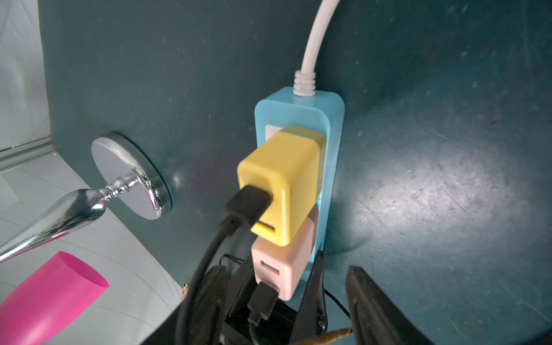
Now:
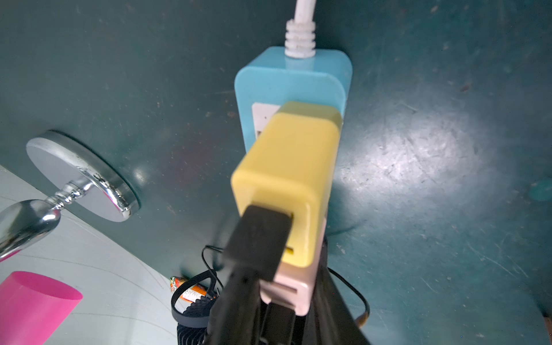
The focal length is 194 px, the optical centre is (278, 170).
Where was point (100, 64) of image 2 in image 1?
[168, 81]
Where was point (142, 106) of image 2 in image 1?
[195, 117]
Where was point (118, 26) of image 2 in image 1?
[191, 54]
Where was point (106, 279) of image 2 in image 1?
[125, 275]
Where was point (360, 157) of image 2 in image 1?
[389, 179]
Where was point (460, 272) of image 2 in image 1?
[494, 315]
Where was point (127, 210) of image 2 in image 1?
[160, 209]
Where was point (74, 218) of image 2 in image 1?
[110, 214]
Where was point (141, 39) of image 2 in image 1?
[207, 64]
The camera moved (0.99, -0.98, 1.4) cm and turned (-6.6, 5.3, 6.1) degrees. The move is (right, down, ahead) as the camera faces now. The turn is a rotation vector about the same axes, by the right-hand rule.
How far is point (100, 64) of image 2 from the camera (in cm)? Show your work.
In image 1: (168, 81)
Lens distortion: small, but non-square pixels can throw off triangulation
Depth ≈ 15.6 cm
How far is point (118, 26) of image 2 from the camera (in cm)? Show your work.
In image 1: (191, 54)
Lens distortion: small, but non-square pixels can throw off triangulation
Depth ≈ 13.0 cm
